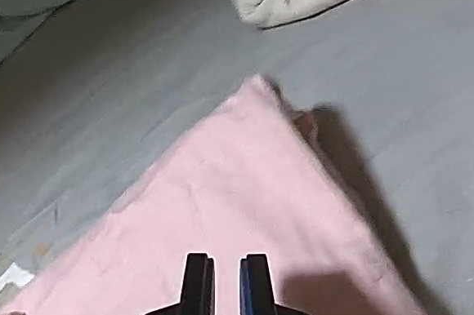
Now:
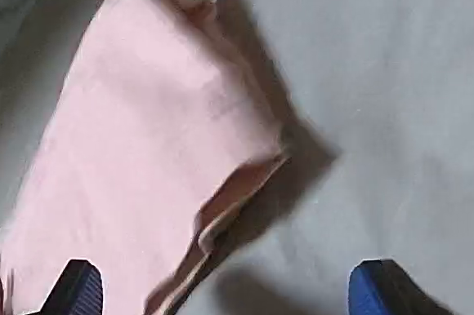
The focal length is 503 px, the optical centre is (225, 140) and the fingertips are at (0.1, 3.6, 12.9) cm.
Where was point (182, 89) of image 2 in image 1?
[326, 237]
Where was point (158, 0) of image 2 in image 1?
[292, 129]
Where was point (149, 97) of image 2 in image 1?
[287, 233]
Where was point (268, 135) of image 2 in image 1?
[415, 305]
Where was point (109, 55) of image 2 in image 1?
[230, 172]
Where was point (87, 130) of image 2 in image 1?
[190, 237]
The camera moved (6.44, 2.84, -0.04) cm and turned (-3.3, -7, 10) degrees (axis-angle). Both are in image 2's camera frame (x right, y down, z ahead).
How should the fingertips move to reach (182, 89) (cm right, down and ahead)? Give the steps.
In image 1: (326, 237)
Lens distortion: small
Corrected for the turn = (326, 237) rotated by (3.3, 7, -10) degrees = (404, 185)
Shift in x = 404 − 182 = 222 px
Pixels from centre = 404 − 225 = 179 px
Depth = (focal length × move right − pixels from centre × move ahead) ÷ shift = (503 × 6.44 − 179 × (-0.04)) ÷ 222 = (3239.32 − (-7.16)) ÷ 222 = 3246.48 ÷ 222 = 14.6 cm
Right of the camera = (x − centre x) × depth ÷ focal length = (182 − 225) × 14.6 ÷ 503 = -1.2 cm
Down from the camera = (y − centre y) × depth ÷ focal length = (89 − 140) × 14.6 ÷ 503 = -1.5 cm
Offset = (right, down, depth) − fingertips = (-1.2, -1.5, 14.6) − (0.1, 3.6, 12.9) = (-1.3, -5.1, 1.7) cm
If I closed now, would that point be between the fingertips? no
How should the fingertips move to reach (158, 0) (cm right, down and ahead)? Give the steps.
In image 1: (292, 129)
Lens distortion: small
Corrected for the turn = (292, 129) rotated by (3.3, 7, -10) degrees = (350, 82)
Shift in x = 350 − 158 = 192 px
Pixels from centre = 350 − 225 = 125 px
Depth = (focal length × move right − pixels from centre × move ahead) ÷ shift = (503 × 6.44 − 125 × (-0.04)) ÷ 192 = (3239.32 − (-5)) ÷ 192 = 3244.32 ÷ 192 = 16.9 cm
Right of the camera ≈ -2.3 cm
Down from the camera ≈ -4.9 cm
Offset = (right, down, depth) − fingertips = (-2.3, -4.9, 16.9) − (0.1, 3.6, 12.9) = (-2.4, -8.5, 4.0) cm
If I closed now, would that point be between the fingertips? no
